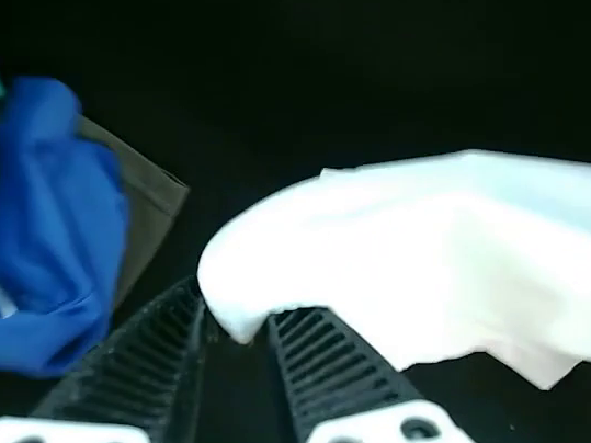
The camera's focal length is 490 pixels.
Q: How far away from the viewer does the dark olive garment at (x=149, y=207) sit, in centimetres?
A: around 31.7cm
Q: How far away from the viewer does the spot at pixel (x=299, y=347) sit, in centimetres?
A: around 10.5cm
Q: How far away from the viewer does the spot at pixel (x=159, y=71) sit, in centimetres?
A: around 33.1cm
